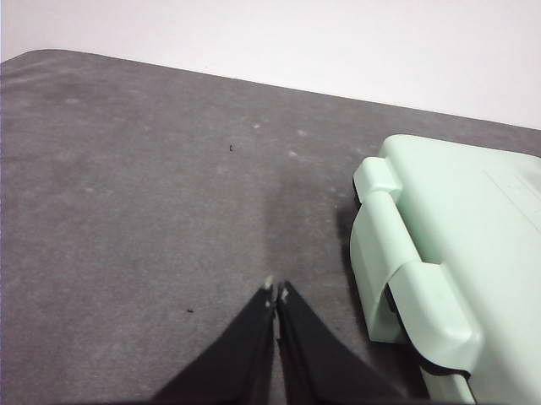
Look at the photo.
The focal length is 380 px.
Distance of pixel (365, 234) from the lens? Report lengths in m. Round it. 0.27 meters
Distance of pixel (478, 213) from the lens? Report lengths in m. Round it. 0.24 meters
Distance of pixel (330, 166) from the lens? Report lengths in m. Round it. 0.46 meters
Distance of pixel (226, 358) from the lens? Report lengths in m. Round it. 0.08 meters
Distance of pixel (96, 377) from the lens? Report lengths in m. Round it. 0.21 meters
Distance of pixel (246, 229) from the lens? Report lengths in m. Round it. 0.33 meters
